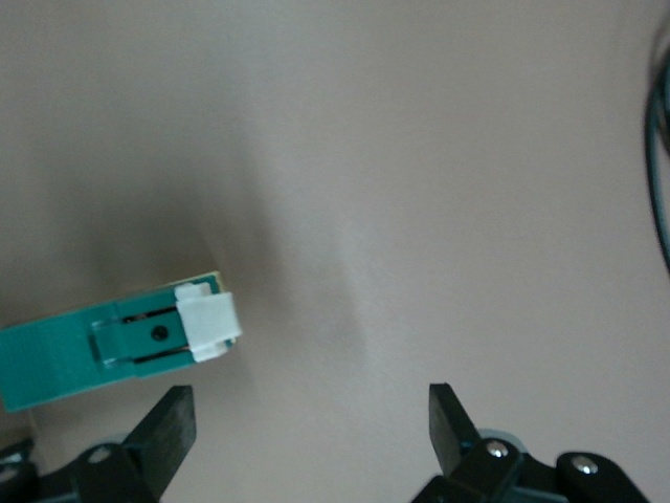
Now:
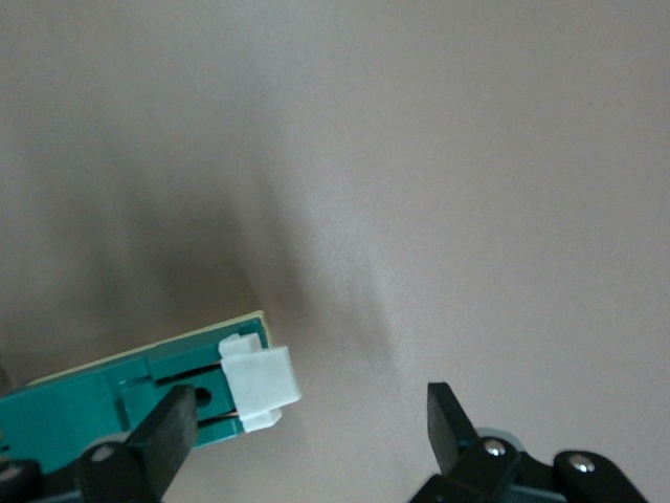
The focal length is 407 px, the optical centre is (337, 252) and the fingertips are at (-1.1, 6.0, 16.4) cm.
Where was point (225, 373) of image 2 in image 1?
[179, 313]
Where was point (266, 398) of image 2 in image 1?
[212, 333]
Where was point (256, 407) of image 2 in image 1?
[204, 341]
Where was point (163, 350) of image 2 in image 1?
[131, 298]
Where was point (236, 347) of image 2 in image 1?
[189, 292]
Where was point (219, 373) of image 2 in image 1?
[175, 313]
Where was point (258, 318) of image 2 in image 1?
[213, 275]
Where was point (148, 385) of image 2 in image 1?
[116, 324]
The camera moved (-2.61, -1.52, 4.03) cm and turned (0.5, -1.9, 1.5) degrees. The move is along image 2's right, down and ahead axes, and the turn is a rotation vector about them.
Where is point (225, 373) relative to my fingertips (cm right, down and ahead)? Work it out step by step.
In image 1: (179, 313)
Lens distortion: small
Without the rotation = (179, 313) rotated by (-0.5, 1.9, -1.5) degrees = (196, 320)
Disparity in y = 320 - 373 = -53 px
Pixels from centre = 320 - 252 = 68 px
Depth = (focal length · move down - pixels from centre · move ahead) / disparity = (407 · (-1.52) - 68 · 4.03) / (-53) = (-618.64 - 274.04) / (-53) = -892.68 / (-53) = 16.8 cm
Right of the camera = (x - centre x) · depth / focal length = (225 - 337) · 16.8 / 407 = -4.6 cm
Down from the camera = (y - centre y) · depth / focal length = (373 - 252) · 16.8 / 407 = 5.0 cm
Offset = (right, down, depth) - fingertips = (-4.6, 5.0, 16.8) - (-1.1, 6.0, 16.4) = (-3.5, -1.0, 0.4) cm
Is that point where the fingertips would close? maybe
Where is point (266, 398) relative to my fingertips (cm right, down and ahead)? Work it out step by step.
In image 1: (212, 333)
Lens distortion: small
Without the rotation = (212, 333) rotated by (-0.5, 1.9, -1.5) degrees = (229, 339)
Disparity in y = 339 - 398 = -59 px
Pixels from centre = 339 - 252 = 87 px
Depth = (focal length · move down - pixels from centre · move ahead) / disparity = (407 · (-1.52) - 87 · 4.03) / (-59) = (-618.64 - 350.61) / (-59) = -969.25 / (-59) = 16.4 cm
Right of the camera = (x - centre x) · depth / focal length = (266 - 337) · 16.4 / 407 = -2.9 cm
Down from the camera = (y - centre y) · depth / focal length = (398 - 252) · 16.4 / 407 = 5.9 cm
Offset = (right, down, depth) - fingertips = (-2.9, 5.9, 16.4) - (-1.1, 6.0, 16.4) = (-1.8, -0.1, 0.0) cm
Is that point where the fingertips would close? yes
